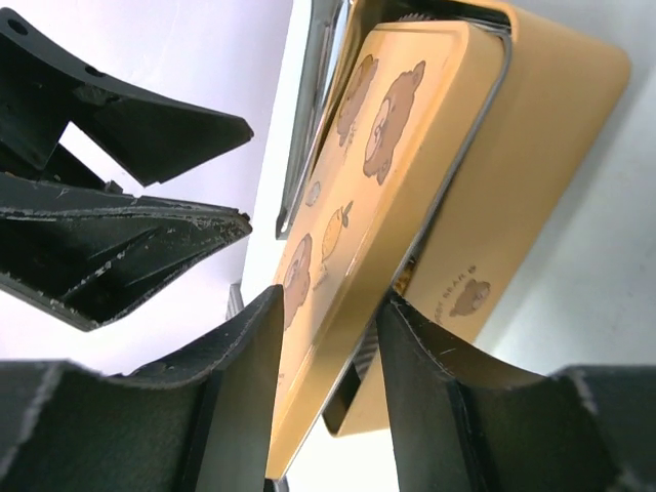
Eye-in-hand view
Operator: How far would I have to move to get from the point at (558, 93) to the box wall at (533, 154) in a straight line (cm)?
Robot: 1.9 centimeters
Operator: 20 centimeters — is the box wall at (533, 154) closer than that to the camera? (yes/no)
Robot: yes
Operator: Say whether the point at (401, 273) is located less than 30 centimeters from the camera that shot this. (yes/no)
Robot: yes
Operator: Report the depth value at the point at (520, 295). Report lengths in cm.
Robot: 15.2 centimeters
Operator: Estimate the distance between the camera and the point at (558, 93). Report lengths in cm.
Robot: 11.7 centimeters
